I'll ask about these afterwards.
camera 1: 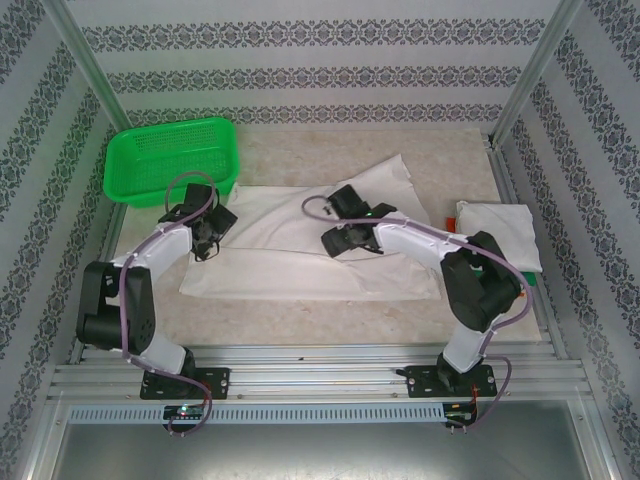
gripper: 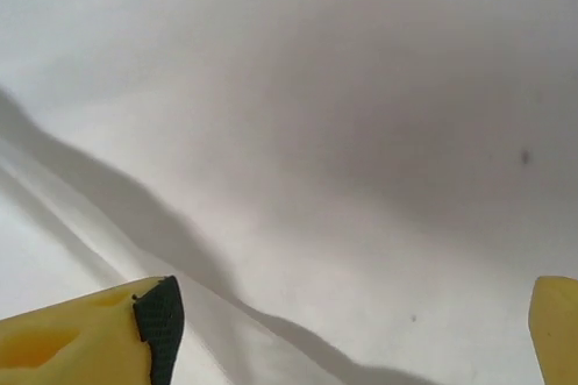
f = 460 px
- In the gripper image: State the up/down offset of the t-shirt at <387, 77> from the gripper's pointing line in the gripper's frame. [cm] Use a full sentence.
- In the eye-in-hand camera, the up/down gap between the gripper's aim and the t-shirt at <387, 77> is 2.1 centimeters up.
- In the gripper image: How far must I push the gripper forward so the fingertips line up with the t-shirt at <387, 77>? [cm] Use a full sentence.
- The t-shirt at <387, 77> lies ahead of the gripper tips, along the gripper axis, by 7.7 centimeters.
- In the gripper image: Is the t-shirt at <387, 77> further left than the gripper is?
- no
